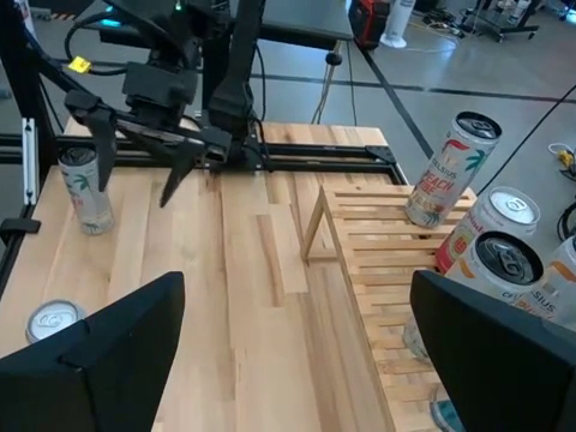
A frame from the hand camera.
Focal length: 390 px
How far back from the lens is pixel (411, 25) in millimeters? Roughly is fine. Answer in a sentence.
The depth is 4179mm.
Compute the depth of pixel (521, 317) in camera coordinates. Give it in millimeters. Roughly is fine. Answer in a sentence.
Its depth is about 78mm.
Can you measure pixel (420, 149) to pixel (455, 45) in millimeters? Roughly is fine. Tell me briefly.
Straight line: 2098mm.
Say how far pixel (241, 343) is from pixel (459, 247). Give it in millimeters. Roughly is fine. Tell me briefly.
325mm
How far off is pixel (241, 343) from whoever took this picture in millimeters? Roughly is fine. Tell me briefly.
Close to 568mm.
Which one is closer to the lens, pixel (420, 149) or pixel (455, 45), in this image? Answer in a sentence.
The nearer one is pixel (420, 149).
